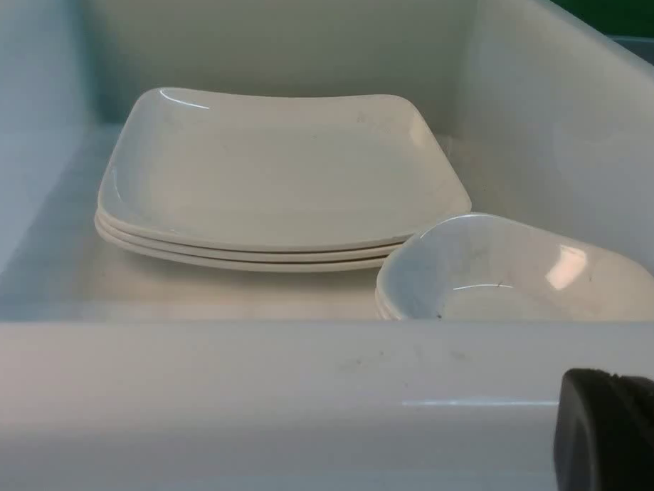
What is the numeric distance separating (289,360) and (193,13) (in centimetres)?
47.6

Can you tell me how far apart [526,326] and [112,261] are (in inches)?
12.21

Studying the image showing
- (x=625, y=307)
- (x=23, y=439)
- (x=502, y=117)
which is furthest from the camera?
(x=502, y=117)

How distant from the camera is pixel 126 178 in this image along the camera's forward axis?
0.441 m

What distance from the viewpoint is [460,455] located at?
5.50 inches

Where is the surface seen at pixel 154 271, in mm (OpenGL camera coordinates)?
(-106, -16, -404)

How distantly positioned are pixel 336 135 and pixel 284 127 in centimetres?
4.4

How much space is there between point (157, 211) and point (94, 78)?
0.213 meters

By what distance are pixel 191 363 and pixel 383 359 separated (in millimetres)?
43

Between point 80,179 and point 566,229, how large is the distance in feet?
1.149

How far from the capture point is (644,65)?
34.9 centimetres

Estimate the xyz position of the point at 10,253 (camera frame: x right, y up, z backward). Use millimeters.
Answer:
(-194, -5, -412)

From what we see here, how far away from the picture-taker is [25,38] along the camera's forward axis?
449 mm

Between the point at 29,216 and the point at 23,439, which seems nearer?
the point at 23,439

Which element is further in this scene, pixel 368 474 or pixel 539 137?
pixel 539 137

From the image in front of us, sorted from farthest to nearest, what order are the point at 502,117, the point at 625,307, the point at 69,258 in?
the point at 502,117 > the point at 69,258 > the point at 625,307

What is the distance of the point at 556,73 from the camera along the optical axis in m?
0.422

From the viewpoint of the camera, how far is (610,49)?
371 mm

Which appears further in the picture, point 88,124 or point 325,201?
point 88,124

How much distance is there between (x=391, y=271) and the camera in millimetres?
293

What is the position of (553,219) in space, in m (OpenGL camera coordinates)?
(0.148, 0.017, -0.413)

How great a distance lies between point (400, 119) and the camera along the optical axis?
54.6 cm

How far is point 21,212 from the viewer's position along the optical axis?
0.435m
